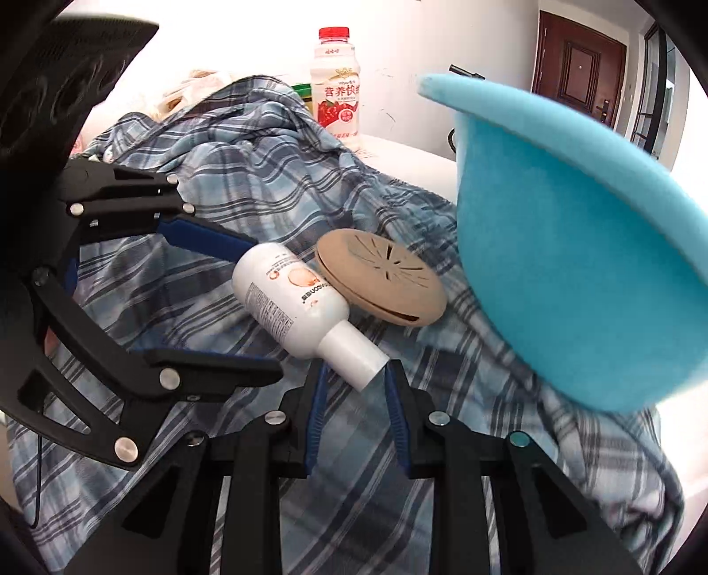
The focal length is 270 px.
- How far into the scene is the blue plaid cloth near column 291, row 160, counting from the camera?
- 9.3 inches
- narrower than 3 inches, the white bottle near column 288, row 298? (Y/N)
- Y
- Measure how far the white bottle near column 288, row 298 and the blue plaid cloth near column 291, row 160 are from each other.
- 7.1 inches
